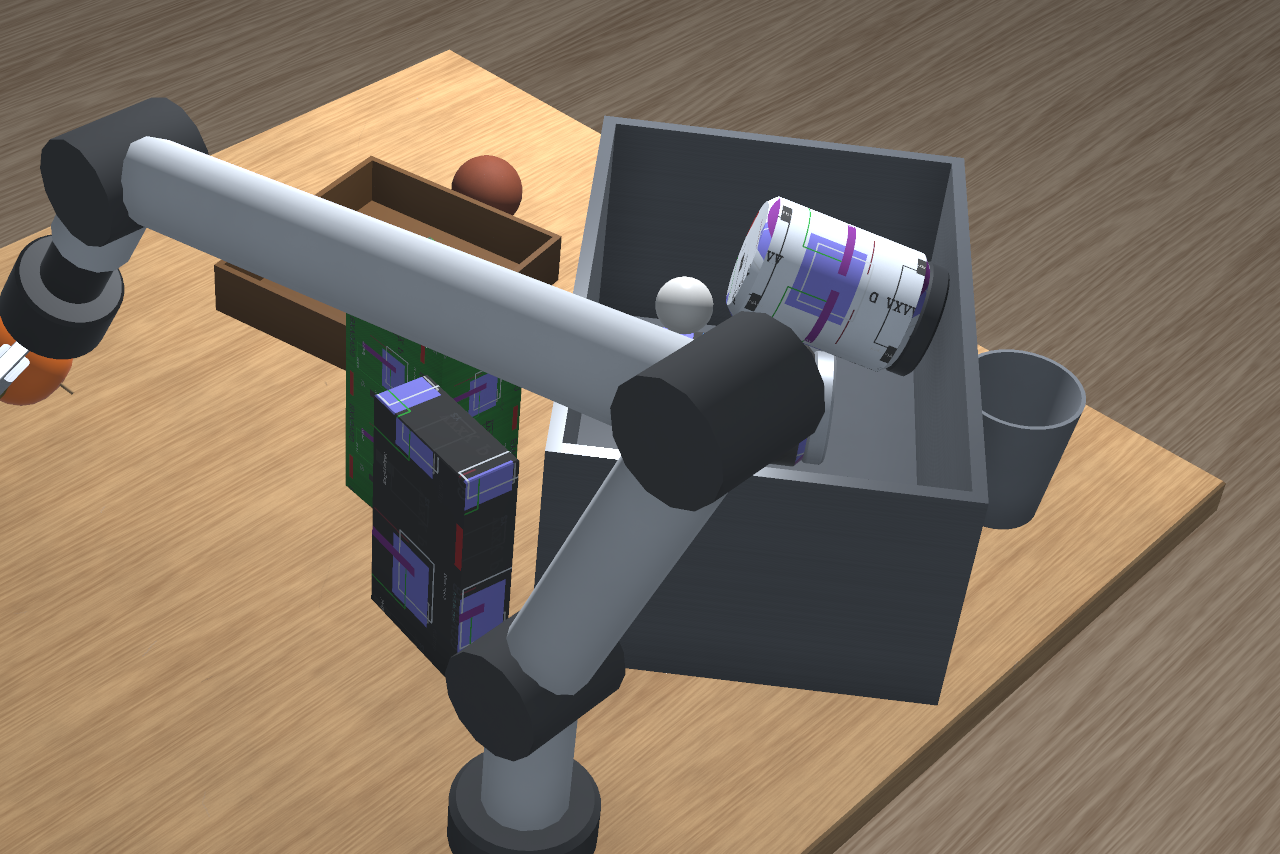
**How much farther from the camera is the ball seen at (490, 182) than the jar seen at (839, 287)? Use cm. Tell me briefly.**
Just about 24 centimeters.

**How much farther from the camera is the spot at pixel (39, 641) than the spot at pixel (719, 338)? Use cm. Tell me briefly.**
Just about 38 centimeters.

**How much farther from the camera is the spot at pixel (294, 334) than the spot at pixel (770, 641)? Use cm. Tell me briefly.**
Just about 24 centimeters.

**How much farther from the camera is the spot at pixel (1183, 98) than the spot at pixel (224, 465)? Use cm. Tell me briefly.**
Just about 188 centimeters.

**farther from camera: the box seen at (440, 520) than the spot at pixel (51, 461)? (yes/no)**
no

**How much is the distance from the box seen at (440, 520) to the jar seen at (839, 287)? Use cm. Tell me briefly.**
Roughly 34 centimeters in a straight line.

